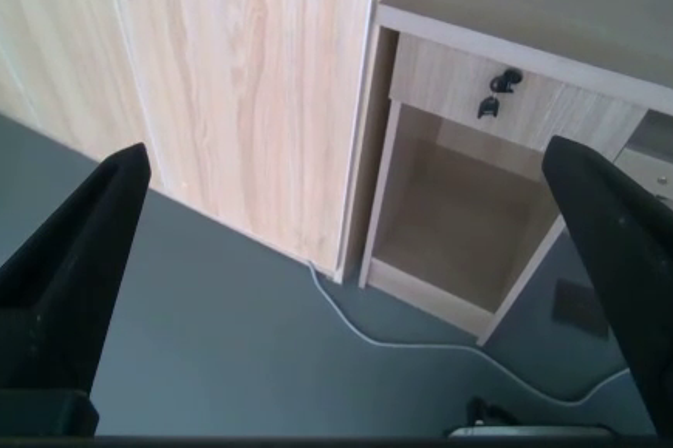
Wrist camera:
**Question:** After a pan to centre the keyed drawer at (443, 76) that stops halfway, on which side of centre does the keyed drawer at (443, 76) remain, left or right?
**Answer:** right

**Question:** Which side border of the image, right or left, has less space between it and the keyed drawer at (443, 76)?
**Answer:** right

